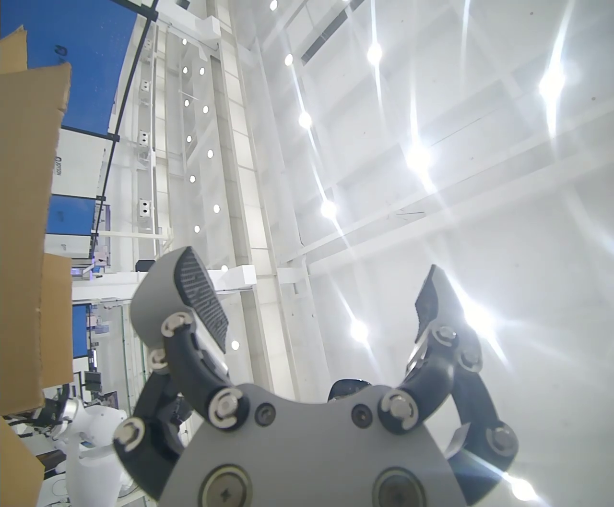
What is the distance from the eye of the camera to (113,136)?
221.2 cm

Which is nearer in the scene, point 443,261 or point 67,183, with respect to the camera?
point 67,183

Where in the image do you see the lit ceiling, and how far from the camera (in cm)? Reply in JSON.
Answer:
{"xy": [432, 119], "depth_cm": 353.7}

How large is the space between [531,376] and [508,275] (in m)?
1.538

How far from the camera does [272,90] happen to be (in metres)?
5.518

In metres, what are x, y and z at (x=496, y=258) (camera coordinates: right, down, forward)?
(2.671, 0.079, 3.268)

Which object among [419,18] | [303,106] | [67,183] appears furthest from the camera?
[303,106]

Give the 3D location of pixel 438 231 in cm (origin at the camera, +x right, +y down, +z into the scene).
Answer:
(201.1, -35.5, 366.6)

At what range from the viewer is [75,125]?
2036mm

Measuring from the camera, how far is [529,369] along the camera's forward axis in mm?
3116

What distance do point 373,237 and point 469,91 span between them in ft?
8.644

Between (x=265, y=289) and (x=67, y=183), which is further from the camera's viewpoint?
(x=265, y=289)

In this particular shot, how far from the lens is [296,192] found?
208.00 inches

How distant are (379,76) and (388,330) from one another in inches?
179.64

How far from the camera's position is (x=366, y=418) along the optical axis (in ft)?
0.196

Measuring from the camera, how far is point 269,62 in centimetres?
551.1

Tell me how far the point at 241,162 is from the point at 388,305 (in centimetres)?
466.9

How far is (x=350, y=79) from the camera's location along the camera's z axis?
4.283 meters
